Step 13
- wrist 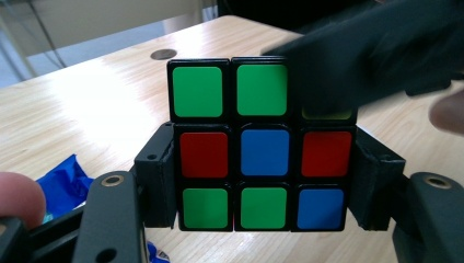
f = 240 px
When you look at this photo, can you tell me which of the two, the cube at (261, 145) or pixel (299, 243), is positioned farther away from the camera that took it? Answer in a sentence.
From the camera's viewpoint, the farther of the cube at (261, 145) and pixel (299, 243) is pixel (299, 243).

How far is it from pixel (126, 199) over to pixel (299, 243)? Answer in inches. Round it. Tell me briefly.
Going straight from pixel (126, 199) to pixel (299, 243) covers 6 inches.

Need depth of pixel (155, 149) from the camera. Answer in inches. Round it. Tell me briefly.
Pixel (155, 149) is at a depth of 3 inches.

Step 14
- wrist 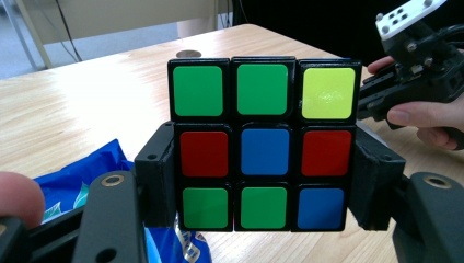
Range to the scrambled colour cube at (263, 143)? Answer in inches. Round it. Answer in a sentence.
Measured from the camera, the scrambled colour cube at (263, 143) is 3 inches away.

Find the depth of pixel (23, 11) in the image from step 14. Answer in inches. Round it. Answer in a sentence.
From the lens, pixel (23, 11) in the image from step 14 is about 46 inches away.

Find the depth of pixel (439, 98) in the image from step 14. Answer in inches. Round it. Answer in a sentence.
The camera sees pixel (439, 98) in the image from step 14 at a depth of 8 inches.

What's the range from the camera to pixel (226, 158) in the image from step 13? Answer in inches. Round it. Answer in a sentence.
Relative to the camera, pixel (226, 158) in the image from step 13 sits at a depth of 3 inches.

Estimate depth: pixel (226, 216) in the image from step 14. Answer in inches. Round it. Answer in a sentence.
Pixel (226, 216) in the image from step 14 lies at roughly 3 inches from the camera.

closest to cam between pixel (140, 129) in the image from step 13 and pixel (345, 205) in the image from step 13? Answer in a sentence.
Between pixel (140, 129) in the image from step 13 and pixel (345, 205) in the image from step 13, the one that comes first in depth is pixel (345, 205) in the image from step 13.

